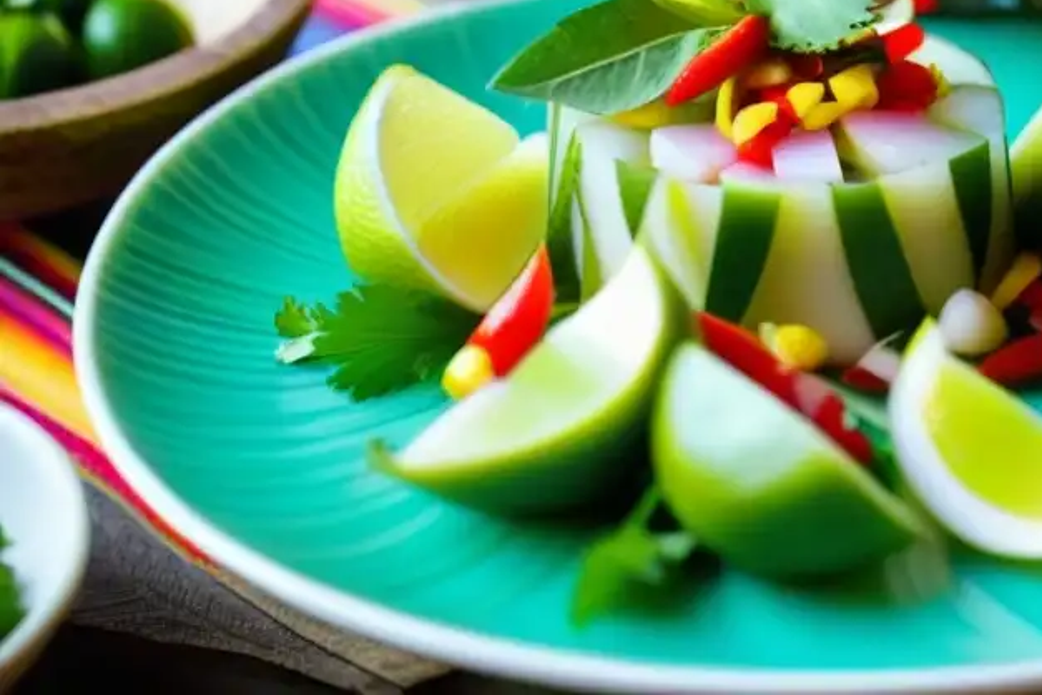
(1) Give the true size of the red chili slice at [786, 384] along its longest axis. Use mm. No need to be exact. Answer in a sentence.
Solution: That's around 34 millimeters.
